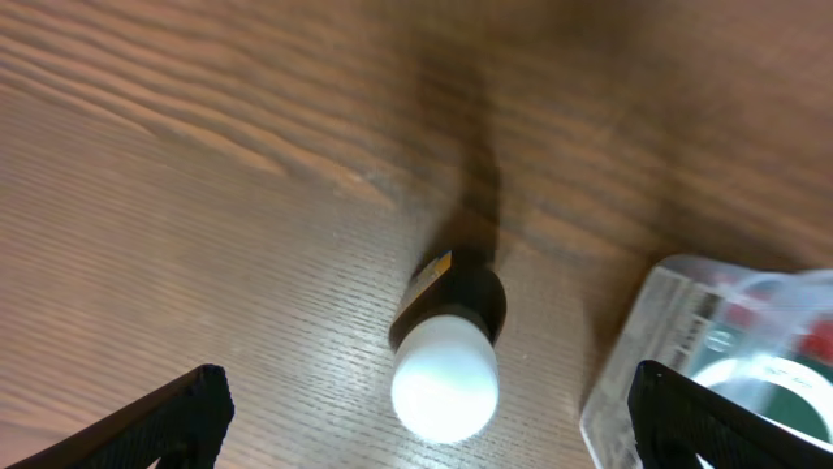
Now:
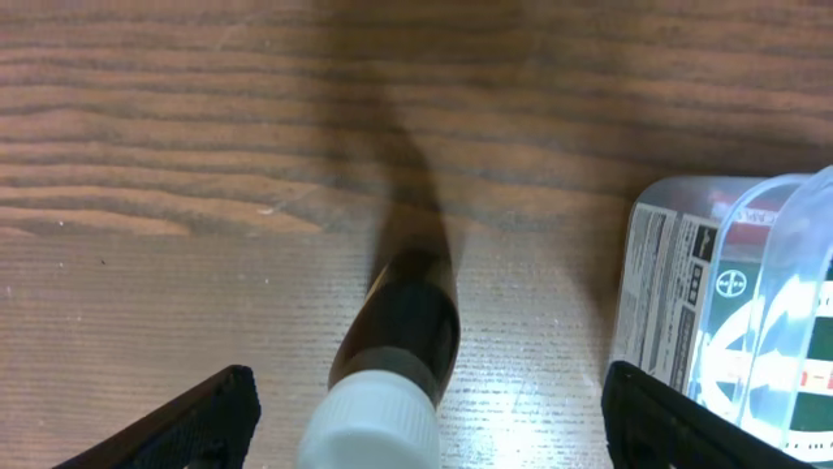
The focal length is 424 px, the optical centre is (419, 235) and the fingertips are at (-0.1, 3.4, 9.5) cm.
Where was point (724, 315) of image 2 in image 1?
[707, 363]
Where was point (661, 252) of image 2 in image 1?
[670, 307]
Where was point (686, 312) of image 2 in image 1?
[678, 354]
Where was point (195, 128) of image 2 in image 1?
[322, 93]
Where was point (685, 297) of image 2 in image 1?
[680, 343]
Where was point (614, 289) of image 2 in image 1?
[616, 331]
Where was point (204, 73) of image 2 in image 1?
[346, 52]
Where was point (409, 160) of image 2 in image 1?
[487, 176]
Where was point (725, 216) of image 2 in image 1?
[727, 292]
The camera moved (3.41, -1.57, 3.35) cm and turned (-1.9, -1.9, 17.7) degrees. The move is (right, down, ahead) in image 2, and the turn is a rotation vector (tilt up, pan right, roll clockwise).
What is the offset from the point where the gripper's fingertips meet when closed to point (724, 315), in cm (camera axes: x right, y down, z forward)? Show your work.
In image 1: (707, 363)
Lens distortion: small
With the camera's turn undone = (707, 363) rotated by (1.9, 1.9, -17.7) degrees = (750, 254)
Shift in y = 254 - 315 = -61 px
Pixels from centre = 254 - 235 = 19 px
Depth = (focal length * move down - pixels from centre * move ahead) / shift = (424 * (-1.57) - 19 * 3.35) / (-61) = (-665.68 - 63.65) / (-61) = -729.33 / (-61) = 12.0 cm
Right of the camera = (x - centre x) * depth / focal length = (724 - 419) * 12.0 / 424 = 8.6 cm
Down from the camera = (y - centre y) * depth / focal length = (315 - 235) * 12.0 / 424 = 2.3 cm
From the fingertips = (right, down, depth) - fingertips = (8.6, 2.3, 12.0) - (-0.1, 3.4, 9.5) = (8.7, -1.1, 2.5) cm
Between the fingers? no
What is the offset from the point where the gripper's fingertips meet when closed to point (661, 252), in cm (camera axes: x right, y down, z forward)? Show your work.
In image 1: (670, 307)
Lens distortion: small
With the camera's turn undone = (670, 307) rotated by (1.9, 1.9, -17.7) degrees = (697, 211)
Shift in y = 211 - 252 = -41 px
Pixels from centre = 211 - 235 = -24 px
Depth = (focal length * move down - pixels from centre * move ahead) / shift = (424 * (-1.57) - (-24) * 3.35) / (-41) = (-665.68 - (-80.4)) / (-41) = -585.28 / (-41) = 14.3 cm
Right of the camera = (x - centre x) * depth / focal length = (661 - 419) * 14.3 / 424 = 8.2 cm
Down from the camera = (y - centre y) * depth / focal length = (252 - 235) * 14.3 / 424 = 0.6 cm
From the fingertips = (right, down, depth) - fingertips = (8.2, 0.6, 14.3) - (-0.1, 3.4, 9.5) = (8.3, -2.8, 4.8) cm
Between the fingers? no
